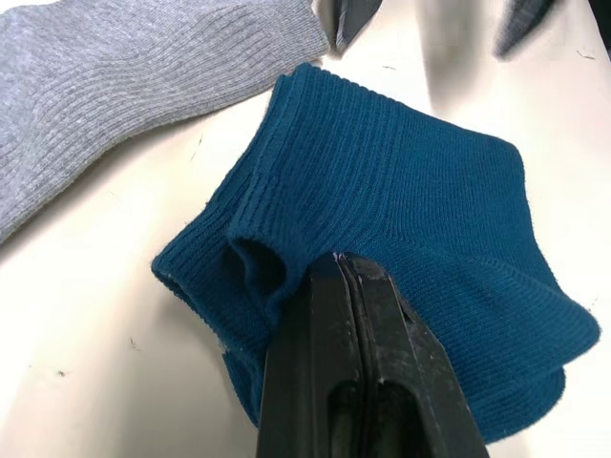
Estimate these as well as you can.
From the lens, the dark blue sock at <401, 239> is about 105 mm away.
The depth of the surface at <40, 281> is 105 mm.
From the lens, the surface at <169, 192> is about 120 mm away.
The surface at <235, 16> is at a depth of 145 mm.
